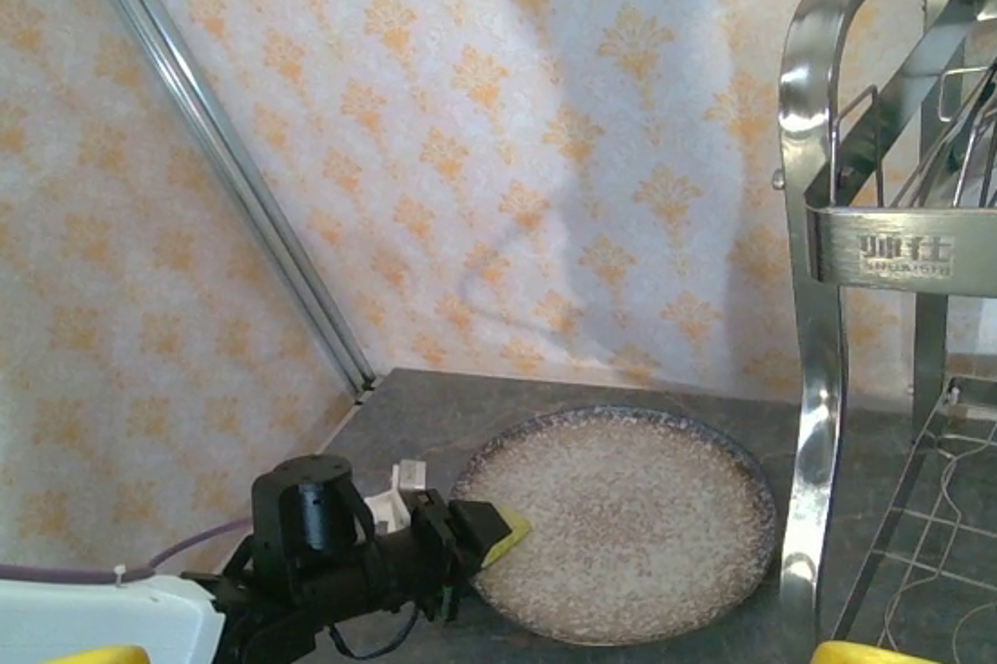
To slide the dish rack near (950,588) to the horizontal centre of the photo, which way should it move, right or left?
Left
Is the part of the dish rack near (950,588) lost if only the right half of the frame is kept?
No
